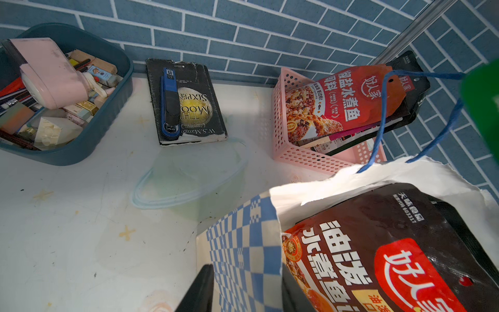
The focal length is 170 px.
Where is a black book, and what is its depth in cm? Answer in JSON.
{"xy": [201, 121], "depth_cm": 40.1}
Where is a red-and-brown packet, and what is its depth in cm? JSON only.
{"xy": [336, 104], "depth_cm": 41.3}
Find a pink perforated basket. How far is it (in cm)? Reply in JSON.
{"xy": [288, 153], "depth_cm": 43.0}
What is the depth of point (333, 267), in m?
0.202
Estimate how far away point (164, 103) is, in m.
0.336
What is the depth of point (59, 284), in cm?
24.1
